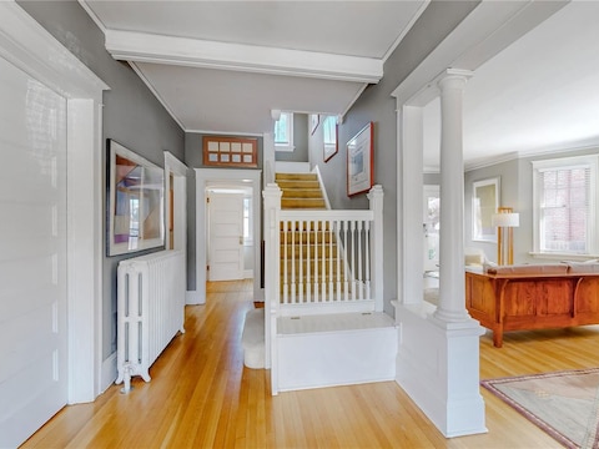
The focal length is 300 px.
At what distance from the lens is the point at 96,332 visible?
2.03 metres

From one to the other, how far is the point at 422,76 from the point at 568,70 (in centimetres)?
170

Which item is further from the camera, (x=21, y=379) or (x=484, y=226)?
(x=484, y=226)

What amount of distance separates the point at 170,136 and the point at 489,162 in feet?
19.8

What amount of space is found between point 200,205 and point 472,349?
367 centimetres

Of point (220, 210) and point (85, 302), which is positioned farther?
point (220, 210)

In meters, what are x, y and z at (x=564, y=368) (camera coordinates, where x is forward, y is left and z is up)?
(2.33, -2.18, -1.18)

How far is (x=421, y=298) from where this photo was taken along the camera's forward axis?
215 cm

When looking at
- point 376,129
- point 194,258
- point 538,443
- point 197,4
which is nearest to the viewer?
point 538,443

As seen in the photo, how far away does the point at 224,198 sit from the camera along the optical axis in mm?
6319

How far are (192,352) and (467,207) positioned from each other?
6.46 m

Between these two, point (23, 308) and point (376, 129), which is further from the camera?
point (376, 129)

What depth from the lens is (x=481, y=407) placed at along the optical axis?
5.29 feet

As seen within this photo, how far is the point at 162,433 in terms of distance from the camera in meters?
1.69

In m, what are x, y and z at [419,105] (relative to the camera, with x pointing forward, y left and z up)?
(2.12, -0.88, 0.87)

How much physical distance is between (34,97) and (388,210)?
233 centimetres

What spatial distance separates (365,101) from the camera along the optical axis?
292cm

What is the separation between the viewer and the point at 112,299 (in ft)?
7.36

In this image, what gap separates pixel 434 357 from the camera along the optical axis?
5.68ft

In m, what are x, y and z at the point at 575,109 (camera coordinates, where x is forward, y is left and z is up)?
(3.30, -3.24, 1.35)

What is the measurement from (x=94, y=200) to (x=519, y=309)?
12.3 feet

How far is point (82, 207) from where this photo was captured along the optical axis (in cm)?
197

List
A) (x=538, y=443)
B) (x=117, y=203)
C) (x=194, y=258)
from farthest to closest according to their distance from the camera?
(x=194, y=258)
(x=117, y=203)
(x=538, y=443)
